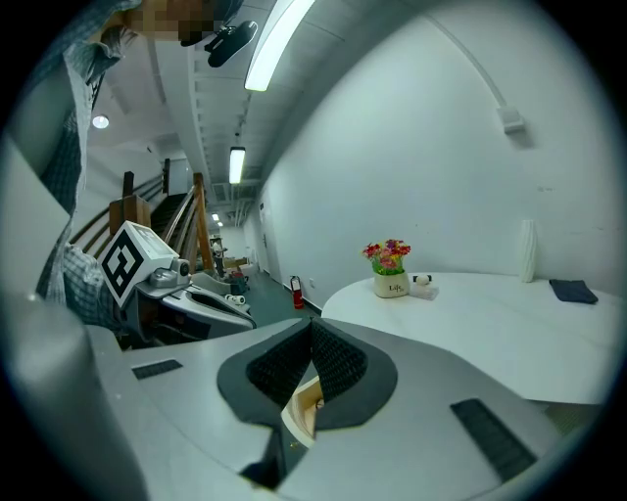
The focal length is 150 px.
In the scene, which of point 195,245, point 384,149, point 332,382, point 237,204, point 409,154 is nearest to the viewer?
point 332,382

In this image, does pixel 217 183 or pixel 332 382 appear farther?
pixel 217 183

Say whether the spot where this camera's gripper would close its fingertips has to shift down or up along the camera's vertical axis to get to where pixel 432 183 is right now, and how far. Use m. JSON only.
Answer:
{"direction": "up", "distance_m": 0.350}

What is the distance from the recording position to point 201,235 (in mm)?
2089

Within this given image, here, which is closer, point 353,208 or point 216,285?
point 353,208

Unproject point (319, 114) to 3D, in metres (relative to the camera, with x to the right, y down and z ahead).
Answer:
(0.049, -1.210, 1.063)

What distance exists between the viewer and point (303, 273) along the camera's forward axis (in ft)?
6.29

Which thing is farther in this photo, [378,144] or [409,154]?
[378,144]

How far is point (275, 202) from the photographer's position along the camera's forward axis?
2381 mm

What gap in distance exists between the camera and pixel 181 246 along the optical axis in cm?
112.8

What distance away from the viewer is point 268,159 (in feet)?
7.80

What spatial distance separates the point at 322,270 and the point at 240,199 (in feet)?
11.72

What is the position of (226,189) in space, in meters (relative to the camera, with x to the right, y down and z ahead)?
(-2.183, -1.497, 3.239)

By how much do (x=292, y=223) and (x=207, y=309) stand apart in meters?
1.87

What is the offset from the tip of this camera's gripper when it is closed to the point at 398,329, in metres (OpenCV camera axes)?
(0.206, 0.137, 0.193)

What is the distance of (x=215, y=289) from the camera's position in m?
1.27

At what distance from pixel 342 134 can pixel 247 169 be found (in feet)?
8.51

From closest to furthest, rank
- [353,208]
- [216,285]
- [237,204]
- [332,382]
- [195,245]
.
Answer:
[332,382], [353,208], [216,285], [195,245], [237,204]

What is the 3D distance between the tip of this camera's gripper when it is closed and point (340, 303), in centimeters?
41.3

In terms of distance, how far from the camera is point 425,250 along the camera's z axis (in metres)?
0.62

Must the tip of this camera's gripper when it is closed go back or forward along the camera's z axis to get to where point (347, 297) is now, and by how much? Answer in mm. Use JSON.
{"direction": "forward", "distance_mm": 413}

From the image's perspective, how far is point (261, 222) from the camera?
141.14 inches

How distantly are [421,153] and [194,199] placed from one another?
269.1cm

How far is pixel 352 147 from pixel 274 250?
2.43 metres

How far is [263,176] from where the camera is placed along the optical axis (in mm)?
2859

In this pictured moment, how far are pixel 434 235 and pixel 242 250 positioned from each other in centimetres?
489.7

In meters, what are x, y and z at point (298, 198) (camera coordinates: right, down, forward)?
(-0.188, -0.601, 1.681)
